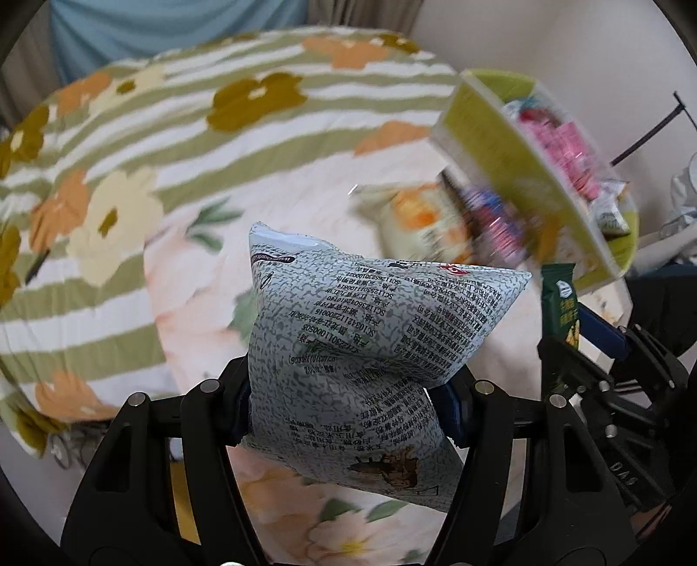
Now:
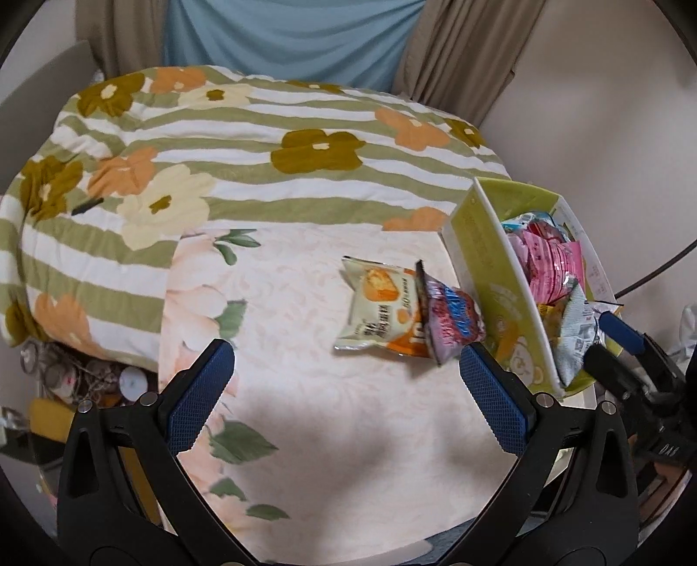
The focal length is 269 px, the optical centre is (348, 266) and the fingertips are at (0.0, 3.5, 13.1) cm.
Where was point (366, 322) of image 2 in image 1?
[419, 257]
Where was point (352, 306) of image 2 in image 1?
[387, 246]
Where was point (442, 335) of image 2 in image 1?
[504, 244]
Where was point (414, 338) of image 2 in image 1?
[470, 257]
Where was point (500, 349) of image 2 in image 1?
[542, 244]
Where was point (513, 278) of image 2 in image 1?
[541, 167]
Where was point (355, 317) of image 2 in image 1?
[401, 257]
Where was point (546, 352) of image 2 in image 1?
[595, 237]
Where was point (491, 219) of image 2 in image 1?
[497, 111]
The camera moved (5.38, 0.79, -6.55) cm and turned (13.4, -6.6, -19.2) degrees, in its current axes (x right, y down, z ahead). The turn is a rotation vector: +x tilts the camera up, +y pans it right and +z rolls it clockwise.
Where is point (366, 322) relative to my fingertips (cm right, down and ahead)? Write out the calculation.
Match in image 1: (419, 257)
Lens distortion: small
With the camera's turn undone = (419, 257) rotated by (-13.4, 6.6, 19.2) degrees = (444, 352)
Shift in x = 444 − 366 = 78 px
Pixels from centre = 444 − 348 = 96 px
Depth = (focal length × move right − pixels from centre × move ahead) ÷ shift = (269 × 5.38 − 96 × (-6.55)) ÷ 78 = (1447.22 − (-628.8)) ÷ 78 = 2076.02 ÷ 78 = 26.6 cm
Right of the camera = (x − centre x) × depth ÷ focal length = (366 − 348) × 26.6 ÷ 269 = 1.8 cm
Down from the camera = (y − centre y) × depth ÷ focal length = (322 − 266) × 26.6 ÷ 269 = 5.5 cm
From the fingertips = (right, down, depth) − fingertips = (1.8, 5.5, 26.6) − (0.0, 3.5, 13.1) = (1.8, 2.0, 13.5) cm
Is that point where the fingertips would close? no
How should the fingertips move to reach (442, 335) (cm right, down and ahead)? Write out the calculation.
Match in image 1: (504, 244)
Lens distortion: too large to triangulate
Depth by eye ≈ 24.6 cm
Right of the camera ≈ 9.2 cm
Down from the camera ≈ 6.8 cm
From the fingertips = (right, down, depth) − fingertips = (9.2, 6.8, 24.6) − (0.0, 3.5, 13.1) = (9.2, 3.3, 11.5) cm
Is that point where the fingertips would close? no
